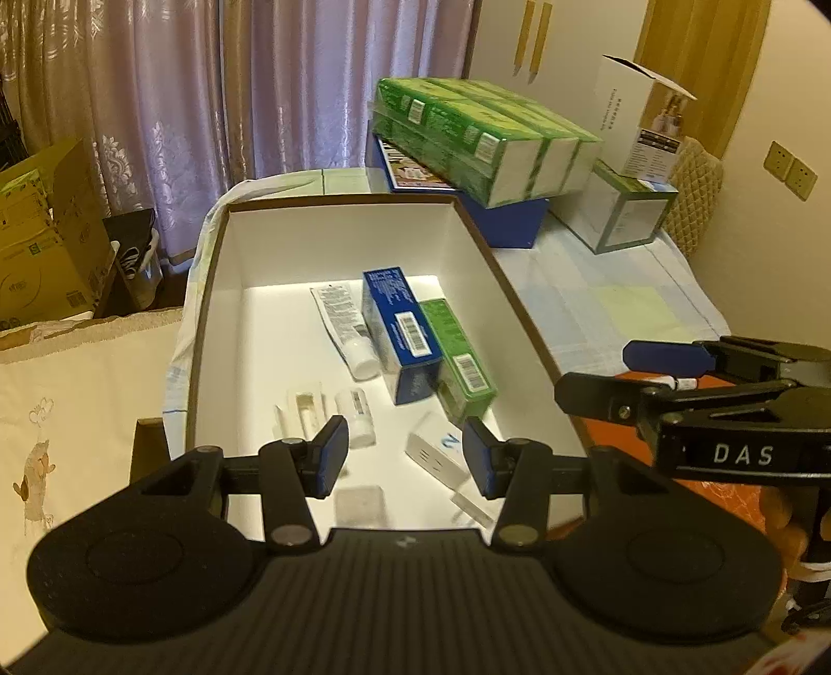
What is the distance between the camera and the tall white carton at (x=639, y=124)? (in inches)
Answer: Looks like 17.8 in.
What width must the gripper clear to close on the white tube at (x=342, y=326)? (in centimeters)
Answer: 3.6 cm, roughly.
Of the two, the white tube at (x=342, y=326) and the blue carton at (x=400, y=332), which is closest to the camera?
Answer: The blue carton is closer to the camera.
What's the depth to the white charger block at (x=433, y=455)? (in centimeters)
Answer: It's about 29.0 cm away.
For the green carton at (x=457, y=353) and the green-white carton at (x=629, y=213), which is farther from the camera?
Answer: That would be the green-white carton.
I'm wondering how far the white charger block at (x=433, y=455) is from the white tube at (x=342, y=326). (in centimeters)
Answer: About 16.7 cm apart.
